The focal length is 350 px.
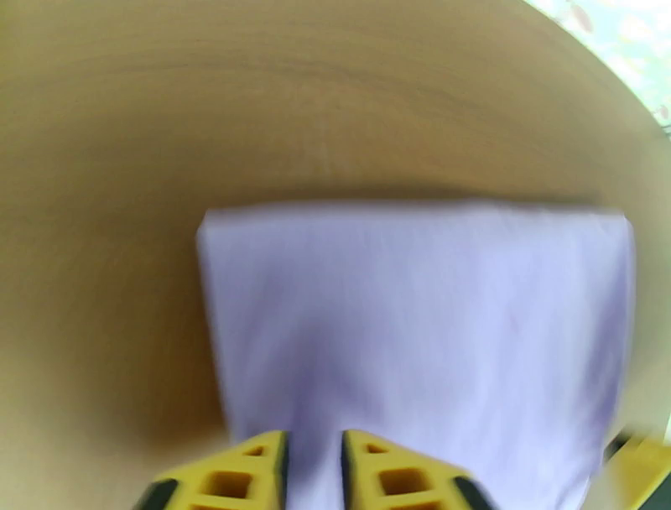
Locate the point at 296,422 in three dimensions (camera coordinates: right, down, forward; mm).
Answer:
(-8, 47, 97)

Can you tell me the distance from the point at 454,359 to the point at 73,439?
137 millimetres

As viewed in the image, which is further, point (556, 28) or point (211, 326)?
point (556, 28)

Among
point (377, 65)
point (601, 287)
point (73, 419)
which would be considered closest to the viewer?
point (73, 419)

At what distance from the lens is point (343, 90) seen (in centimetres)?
11.6

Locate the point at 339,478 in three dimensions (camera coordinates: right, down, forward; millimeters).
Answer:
(6, 69, 99)

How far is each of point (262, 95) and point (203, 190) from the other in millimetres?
38

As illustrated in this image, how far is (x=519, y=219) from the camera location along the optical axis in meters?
0.136

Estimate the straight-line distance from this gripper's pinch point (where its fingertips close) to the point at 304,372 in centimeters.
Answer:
2.1

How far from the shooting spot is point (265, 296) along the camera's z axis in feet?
0.320

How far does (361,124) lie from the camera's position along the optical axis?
117mm

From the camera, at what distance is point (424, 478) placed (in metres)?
0.063

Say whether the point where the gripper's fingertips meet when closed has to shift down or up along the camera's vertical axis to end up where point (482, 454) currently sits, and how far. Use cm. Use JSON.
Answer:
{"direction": "down", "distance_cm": 3.1}

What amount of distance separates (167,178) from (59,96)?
0.057 meters

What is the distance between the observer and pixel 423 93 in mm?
126

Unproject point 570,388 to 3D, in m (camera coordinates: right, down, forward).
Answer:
(0.135, 0.067, 0.144)

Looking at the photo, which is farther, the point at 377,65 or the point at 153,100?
the point at 377,65

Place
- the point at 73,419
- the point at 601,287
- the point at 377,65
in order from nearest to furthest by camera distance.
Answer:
the point at 73,419 → the point at 377,65 → the point at 601,287

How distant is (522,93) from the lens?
147 millimetres

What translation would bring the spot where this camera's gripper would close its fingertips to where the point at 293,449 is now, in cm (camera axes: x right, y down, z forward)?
(-1.1, 0.7, 0.6)

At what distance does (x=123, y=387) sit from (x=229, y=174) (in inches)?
2.94

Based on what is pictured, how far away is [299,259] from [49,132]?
0.098m

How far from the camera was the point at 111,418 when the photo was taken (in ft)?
0.293

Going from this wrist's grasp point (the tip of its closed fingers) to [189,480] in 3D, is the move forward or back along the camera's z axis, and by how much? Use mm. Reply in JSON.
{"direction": "back", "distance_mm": 29}

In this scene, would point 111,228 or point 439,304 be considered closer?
point 111,228

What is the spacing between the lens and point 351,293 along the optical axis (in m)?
0.105

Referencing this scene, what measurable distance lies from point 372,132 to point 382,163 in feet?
0.038
